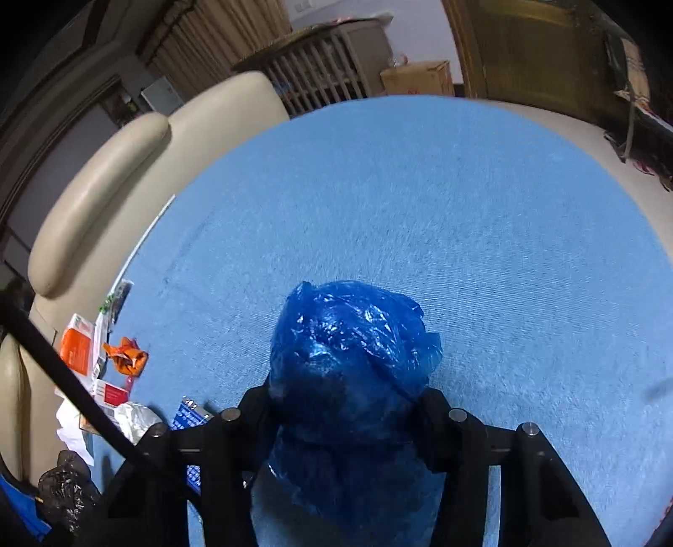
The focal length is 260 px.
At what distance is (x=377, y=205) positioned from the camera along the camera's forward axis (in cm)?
20.0

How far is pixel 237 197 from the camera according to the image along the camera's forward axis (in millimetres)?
312

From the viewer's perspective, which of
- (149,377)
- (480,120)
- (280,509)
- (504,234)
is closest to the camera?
(280,509)

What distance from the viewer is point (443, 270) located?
148 mm

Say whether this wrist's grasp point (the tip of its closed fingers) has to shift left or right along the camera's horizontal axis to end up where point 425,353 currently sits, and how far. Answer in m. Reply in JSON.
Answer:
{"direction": "right", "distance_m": 0.031}

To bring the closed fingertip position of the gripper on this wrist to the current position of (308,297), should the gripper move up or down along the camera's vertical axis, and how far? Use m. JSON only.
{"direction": "up", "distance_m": 0.036}

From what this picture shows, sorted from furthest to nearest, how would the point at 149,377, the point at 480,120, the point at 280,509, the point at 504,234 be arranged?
the point at 480,120 > the point at 149,377 > the point at 504,234 > the point at 280,509

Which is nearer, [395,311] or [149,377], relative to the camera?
[395,311]

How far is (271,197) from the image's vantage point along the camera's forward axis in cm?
27.4

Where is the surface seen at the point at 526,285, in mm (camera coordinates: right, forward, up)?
(108, 122, 6)

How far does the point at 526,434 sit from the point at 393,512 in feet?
0.24

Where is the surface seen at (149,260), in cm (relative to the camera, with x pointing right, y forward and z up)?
(-32.5, 34.9, 6.0)

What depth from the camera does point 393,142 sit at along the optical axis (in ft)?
0.81

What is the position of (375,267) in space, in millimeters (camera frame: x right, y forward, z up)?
(23, 168, 19)

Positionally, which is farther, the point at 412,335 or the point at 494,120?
the point at 494,120

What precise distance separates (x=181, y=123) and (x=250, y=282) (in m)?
0.58

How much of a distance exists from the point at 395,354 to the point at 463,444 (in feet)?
0.12

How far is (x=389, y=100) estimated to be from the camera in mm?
336

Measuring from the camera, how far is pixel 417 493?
0.300 ft

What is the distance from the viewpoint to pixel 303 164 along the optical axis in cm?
29.0

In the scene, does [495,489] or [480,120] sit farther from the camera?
[480,120]

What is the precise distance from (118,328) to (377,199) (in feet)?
1.32

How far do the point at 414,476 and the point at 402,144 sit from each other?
290 millimetres

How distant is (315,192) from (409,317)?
0.629 feet

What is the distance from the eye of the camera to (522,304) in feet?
0.39

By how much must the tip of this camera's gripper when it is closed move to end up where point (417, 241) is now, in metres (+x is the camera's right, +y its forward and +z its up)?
(0.051, 0.037, 0.073)

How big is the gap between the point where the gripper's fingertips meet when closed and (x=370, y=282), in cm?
5.9
